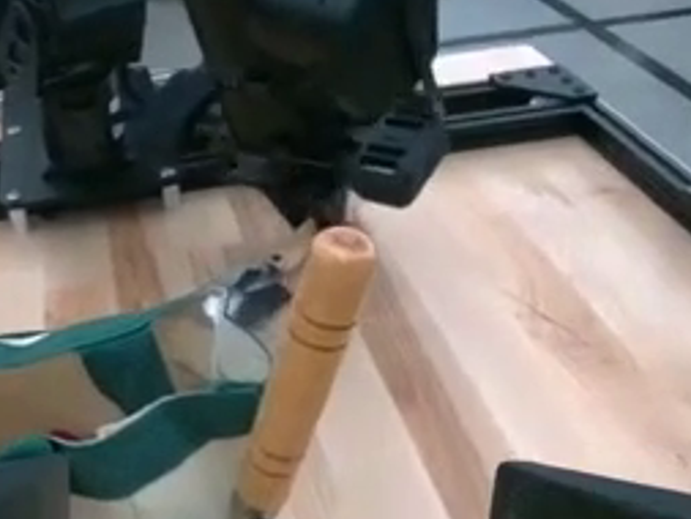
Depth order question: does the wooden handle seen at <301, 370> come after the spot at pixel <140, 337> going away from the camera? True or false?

False.

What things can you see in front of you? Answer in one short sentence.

I can see a wooden handle, a clear item with green edging, black robot hardware and a wooden tabletop with a black frame.

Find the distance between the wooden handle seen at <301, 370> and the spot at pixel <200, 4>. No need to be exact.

Approximately 259 mm.

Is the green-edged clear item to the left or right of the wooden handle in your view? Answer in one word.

Left

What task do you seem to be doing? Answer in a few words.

Handling a wooden-handled tool

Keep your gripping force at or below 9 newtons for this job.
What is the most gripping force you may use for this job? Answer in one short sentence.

The most gripping force I may use is 9 newtons.

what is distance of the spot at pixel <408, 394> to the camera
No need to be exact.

Approximately 462 mm.

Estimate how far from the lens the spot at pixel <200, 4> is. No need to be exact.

Approximately 428 mm.

